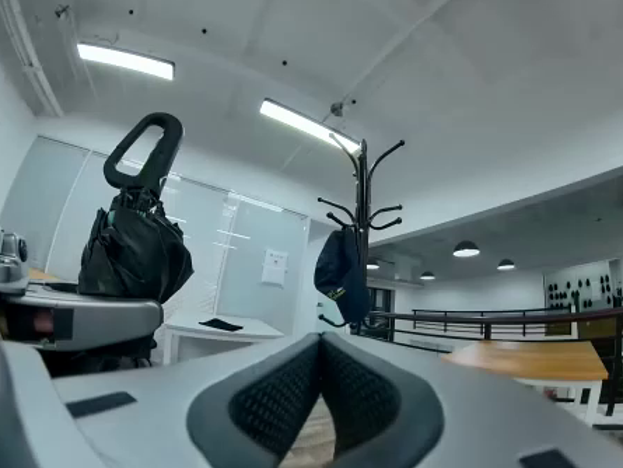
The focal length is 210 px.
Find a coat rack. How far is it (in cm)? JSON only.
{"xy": [363, 222], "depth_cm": 74.9}
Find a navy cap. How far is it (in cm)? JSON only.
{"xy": [338, 271], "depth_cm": 65.3}
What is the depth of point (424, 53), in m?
2.00
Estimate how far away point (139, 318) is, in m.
0.11
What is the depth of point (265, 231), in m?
3.16
